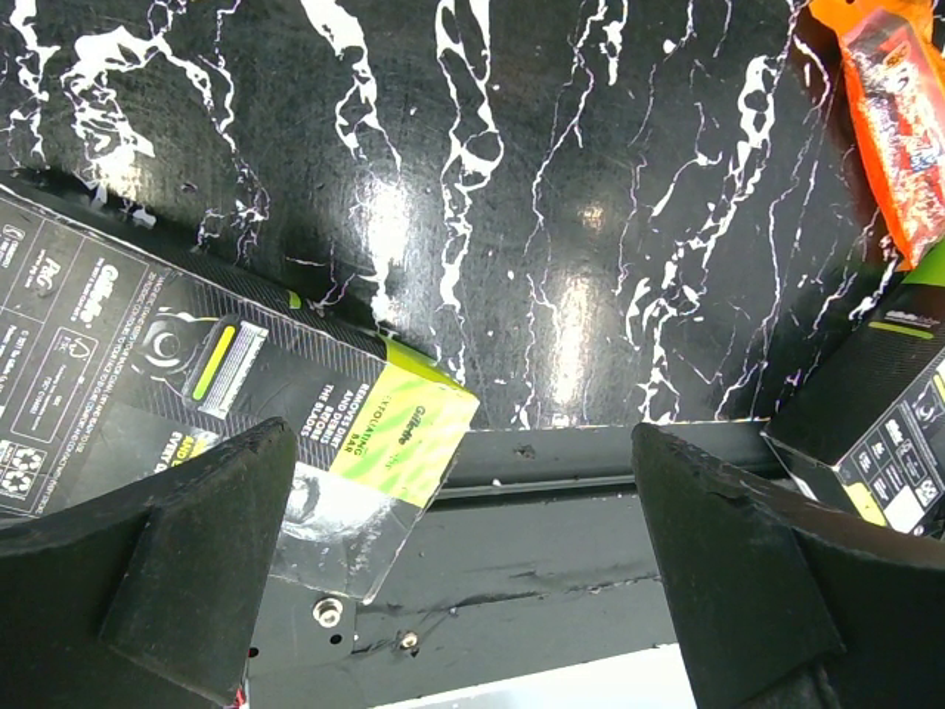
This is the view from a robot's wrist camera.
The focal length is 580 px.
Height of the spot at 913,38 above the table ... 2.6 cm
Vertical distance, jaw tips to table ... 12.5 cm
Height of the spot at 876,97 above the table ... 1.9 cm
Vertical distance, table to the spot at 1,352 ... 5.3 cm
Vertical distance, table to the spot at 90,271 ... 5.3 cm
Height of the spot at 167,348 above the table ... 5.2 cm
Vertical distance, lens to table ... 25.5 cm
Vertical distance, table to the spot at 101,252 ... 5.3 cm
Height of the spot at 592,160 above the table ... 0.0 cm
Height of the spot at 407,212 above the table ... 0.0 cm
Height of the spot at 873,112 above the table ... 1.7 cm
